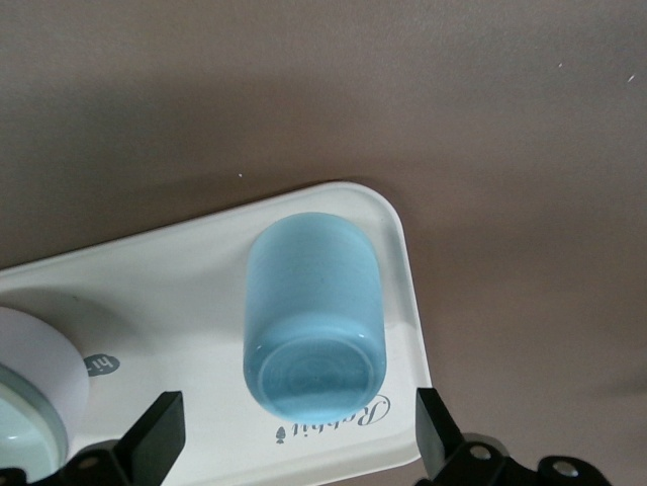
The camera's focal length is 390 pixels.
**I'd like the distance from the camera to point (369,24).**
Estimated at 7.0 inches.

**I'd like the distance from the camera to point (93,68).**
Estimated at 7.0 inches.

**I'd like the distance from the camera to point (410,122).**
Estimated at 7.8 inches.

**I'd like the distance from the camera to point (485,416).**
Estimated at 11.4 inches.

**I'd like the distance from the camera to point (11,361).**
Estimated at 7.4 inches.

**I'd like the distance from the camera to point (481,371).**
Estimated at 10.6 inches.

